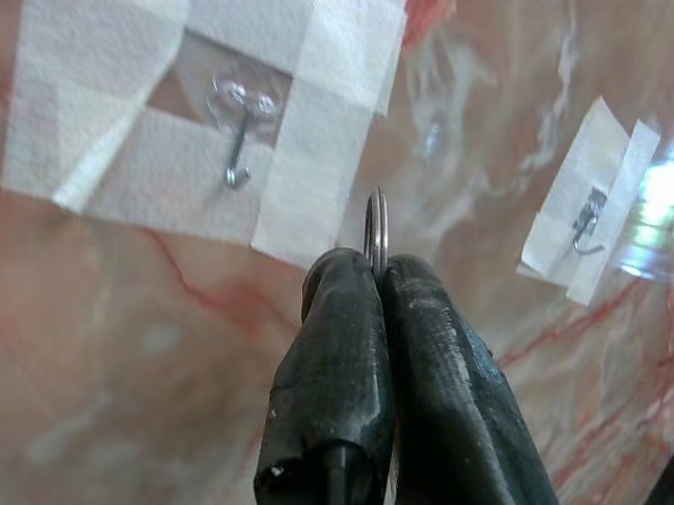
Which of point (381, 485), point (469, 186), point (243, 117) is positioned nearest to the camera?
point (381, 485)

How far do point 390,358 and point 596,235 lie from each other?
246 millimetres

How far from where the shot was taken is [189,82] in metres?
0.12

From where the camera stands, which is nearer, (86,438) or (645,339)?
(86,438)

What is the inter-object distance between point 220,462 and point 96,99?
5.66 inches

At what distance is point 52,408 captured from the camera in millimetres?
130

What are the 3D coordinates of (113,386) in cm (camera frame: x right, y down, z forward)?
(-7.2, 4.6, 13.8)

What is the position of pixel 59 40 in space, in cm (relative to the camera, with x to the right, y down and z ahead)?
(-6.3, -4.7, 9.7)

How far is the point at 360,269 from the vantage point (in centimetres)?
7.7

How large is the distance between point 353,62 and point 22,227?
107 millimetres

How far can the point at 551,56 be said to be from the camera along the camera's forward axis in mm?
187

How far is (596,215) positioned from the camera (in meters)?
0.25

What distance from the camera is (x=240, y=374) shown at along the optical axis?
0.531ft

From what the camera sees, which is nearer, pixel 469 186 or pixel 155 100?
pixel 155 100

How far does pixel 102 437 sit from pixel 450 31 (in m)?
0.19

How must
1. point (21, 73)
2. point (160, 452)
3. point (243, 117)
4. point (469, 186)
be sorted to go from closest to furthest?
point (21, 73)
point (243, 117)
point (160, 452)
point (469, 186)

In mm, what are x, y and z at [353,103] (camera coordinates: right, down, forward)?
(7, -48, 143)

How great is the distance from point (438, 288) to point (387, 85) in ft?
0.32

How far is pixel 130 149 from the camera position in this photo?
113 mm

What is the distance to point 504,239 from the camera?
215 mm

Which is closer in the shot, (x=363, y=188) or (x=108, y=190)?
(x=108, y=190)

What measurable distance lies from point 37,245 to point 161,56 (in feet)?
0.20

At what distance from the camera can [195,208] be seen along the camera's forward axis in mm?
129
